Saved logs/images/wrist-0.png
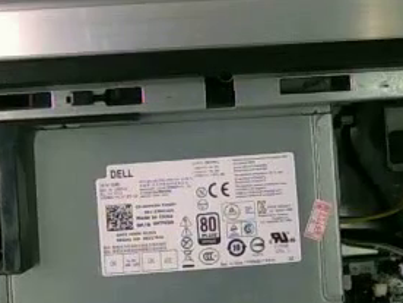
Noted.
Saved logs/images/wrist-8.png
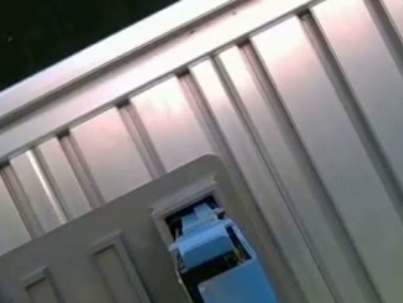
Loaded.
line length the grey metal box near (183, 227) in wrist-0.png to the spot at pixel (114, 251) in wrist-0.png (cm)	3
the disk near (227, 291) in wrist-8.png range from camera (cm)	19
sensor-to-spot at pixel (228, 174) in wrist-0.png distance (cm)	22
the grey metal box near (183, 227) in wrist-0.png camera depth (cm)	22
